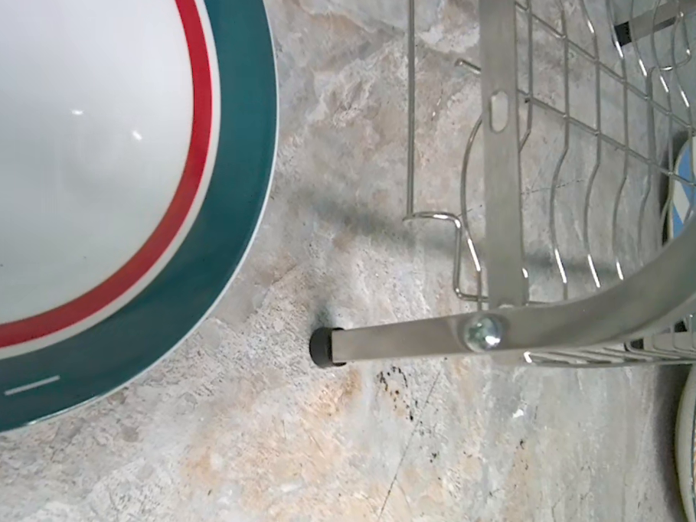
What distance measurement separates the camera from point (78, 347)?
0.135 m

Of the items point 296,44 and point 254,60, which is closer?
point 254,60

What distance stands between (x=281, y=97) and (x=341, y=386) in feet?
0.382

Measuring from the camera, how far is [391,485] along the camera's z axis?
0.771ft

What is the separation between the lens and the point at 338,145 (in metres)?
0.238

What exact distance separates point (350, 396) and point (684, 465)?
34.6cm

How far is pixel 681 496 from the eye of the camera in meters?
0.468

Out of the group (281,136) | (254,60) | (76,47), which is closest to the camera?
(76,47)

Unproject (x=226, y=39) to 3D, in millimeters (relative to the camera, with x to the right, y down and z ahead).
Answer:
(-44, -71, 183)

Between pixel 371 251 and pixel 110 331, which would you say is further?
pixel 371 251

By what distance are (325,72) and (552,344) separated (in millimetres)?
152

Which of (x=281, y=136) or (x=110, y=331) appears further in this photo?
(x=281, y=136)

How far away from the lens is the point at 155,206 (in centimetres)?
16.5

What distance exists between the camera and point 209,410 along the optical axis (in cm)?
17.7

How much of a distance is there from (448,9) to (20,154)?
24.3 cm

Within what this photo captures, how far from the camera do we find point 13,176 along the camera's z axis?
0.457ft

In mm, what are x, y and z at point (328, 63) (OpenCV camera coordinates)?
(-11, -80, 239)

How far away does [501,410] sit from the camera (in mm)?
302

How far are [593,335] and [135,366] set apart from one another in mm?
119

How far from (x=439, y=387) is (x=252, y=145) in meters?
0.153

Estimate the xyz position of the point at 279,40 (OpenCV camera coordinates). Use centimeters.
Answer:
(-3.0, -8.4, 22.2)

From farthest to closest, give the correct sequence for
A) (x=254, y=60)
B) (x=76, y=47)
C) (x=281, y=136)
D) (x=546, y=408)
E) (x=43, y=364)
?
(x=546, y=408), (x=281, y=136), (x=254, y=60), (x=76, y=47), (x=43, y=364)

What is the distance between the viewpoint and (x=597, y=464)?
373 millimetres
